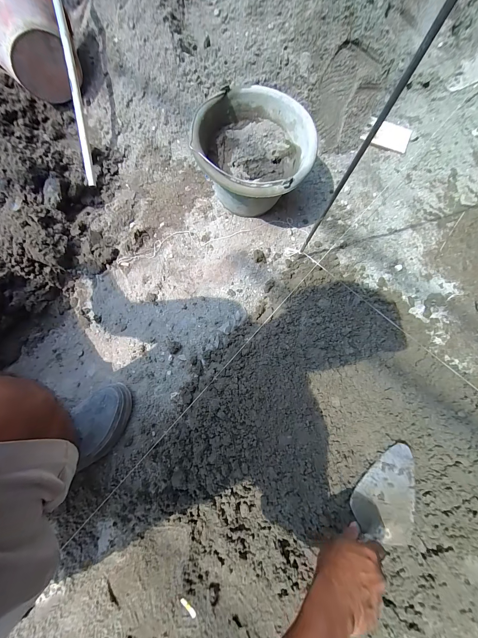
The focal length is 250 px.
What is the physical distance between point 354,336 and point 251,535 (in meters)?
0.452

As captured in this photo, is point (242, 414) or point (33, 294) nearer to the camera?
point (242, 414)

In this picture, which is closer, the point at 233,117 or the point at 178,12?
the point at 233,117

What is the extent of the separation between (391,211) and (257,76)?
1.649ft

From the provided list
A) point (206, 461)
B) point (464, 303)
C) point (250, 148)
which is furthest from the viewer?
point (464, 303)

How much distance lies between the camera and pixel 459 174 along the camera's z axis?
731mm

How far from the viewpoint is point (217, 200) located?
2.192 feet

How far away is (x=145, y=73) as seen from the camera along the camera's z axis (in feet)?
2.515

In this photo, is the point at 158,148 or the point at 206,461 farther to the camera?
the point at 158,148

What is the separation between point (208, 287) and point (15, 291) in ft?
1.628

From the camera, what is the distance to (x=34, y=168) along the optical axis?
0.704m

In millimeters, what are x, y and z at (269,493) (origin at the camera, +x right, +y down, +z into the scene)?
(59, 338, 491)

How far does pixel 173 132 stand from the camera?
0.707 metres

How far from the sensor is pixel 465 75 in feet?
2.638

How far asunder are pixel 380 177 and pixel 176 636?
1162 mm

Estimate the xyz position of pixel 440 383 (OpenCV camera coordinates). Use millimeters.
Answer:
(431, 138, 539)

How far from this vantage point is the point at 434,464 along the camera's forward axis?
1.649ft

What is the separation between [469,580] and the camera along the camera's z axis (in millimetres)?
502

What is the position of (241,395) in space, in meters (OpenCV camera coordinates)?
(0.005, 0.159, 0.525)

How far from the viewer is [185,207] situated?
2.266ft

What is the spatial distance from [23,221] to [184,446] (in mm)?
711

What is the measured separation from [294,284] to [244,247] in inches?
6.52

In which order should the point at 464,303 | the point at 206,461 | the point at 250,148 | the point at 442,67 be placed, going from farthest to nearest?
the point at 442,67 → the point at 464,303 → the point at 250,148 → the point at 206,461
